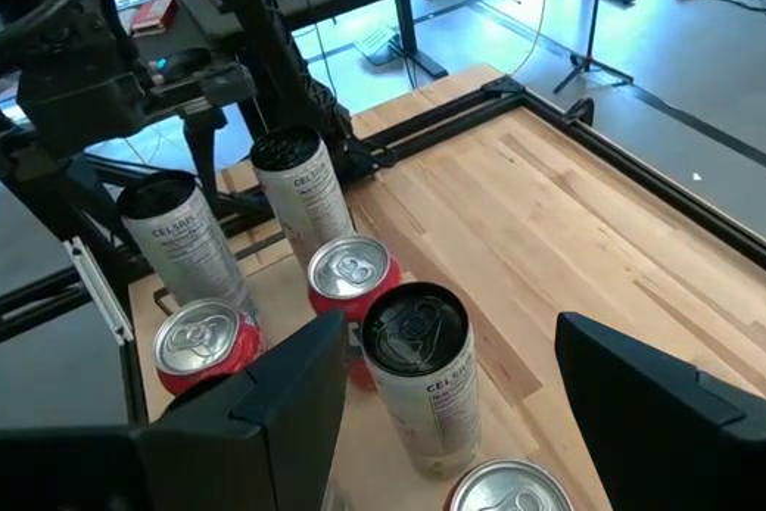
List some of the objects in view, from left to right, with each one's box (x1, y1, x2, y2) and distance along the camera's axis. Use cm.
1. red soda can: [153, 299, 267, 395]; 29.1 cm
2. red soda can: [308, 234, 402, 392]; 31.3 cm
3. white Celsius can: [361, 281, 480, 477]; 23.5 cm

